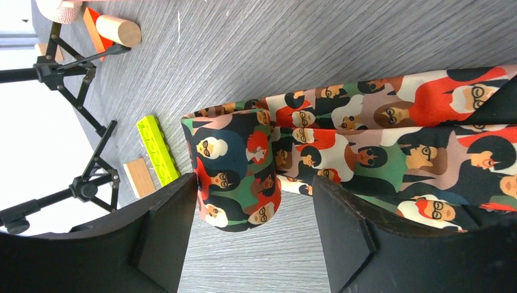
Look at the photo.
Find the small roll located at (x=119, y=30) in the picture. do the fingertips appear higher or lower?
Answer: Lower.
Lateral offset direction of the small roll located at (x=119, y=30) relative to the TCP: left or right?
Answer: left
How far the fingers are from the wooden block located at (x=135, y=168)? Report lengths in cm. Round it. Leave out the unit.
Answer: 26
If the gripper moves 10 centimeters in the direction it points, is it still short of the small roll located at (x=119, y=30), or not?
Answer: Yes.
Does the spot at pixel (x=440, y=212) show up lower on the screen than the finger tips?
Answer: Yes.
